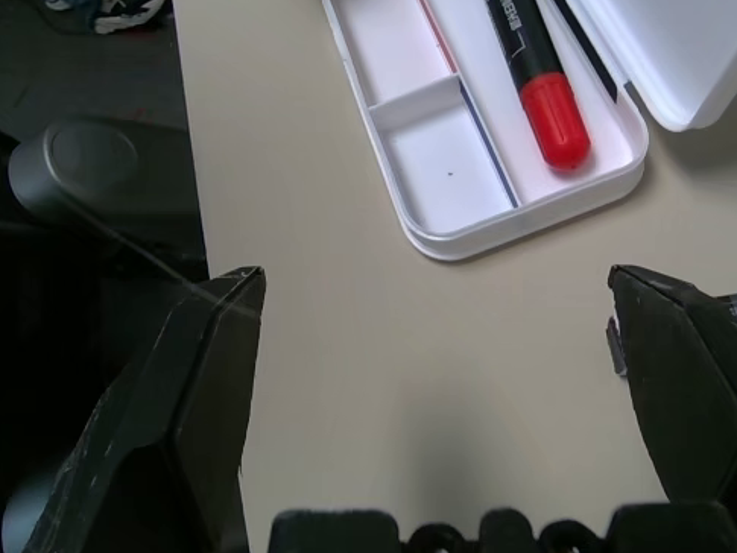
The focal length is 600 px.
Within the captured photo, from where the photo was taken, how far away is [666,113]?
182mm

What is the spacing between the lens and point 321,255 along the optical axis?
0.710ft

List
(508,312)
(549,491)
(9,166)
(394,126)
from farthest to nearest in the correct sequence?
1. (9,166)
2. (394,126)
3. (508,312)
4. (549,491)

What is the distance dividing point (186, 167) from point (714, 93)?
38.4 centimetres

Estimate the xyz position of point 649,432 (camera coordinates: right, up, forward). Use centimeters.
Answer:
(4.9, -2.7, 10.3)

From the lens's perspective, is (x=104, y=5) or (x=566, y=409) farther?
(x=104, y=5)

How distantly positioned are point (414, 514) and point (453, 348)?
51 mm

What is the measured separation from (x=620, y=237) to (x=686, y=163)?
3.7 cm

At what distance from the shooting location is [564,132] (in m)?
0.198

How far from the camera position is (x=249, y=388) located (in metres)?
0.113

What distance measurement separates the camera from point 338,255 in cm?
21.5

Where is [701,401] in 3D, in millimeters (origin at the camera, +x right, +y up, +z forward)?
(49, -18, 86)

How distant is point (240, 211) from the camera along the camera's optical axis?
23.0 cm

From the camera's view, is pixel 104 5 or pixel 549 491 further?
pixel 104 5

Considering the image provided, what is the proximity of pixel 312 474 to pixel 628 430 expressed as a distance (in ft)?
0.316

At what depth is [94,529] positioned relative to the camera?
0.068 metres

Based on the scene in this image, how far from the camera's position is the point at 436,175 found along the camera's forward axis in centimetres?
21.4

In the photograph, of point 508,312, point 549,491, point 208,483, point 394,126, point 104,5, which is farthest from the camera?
point 104,5

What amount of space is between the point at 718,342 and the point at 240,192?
0.183 m

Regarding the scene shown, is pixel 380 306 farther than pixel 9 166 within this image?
No

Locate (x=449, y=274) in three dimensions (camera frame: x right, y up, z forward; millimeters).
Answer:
(28, 1, 204)

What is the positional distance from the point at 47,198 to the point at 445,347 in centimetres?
31.7

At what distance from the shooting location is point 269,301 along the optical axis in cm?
21.5
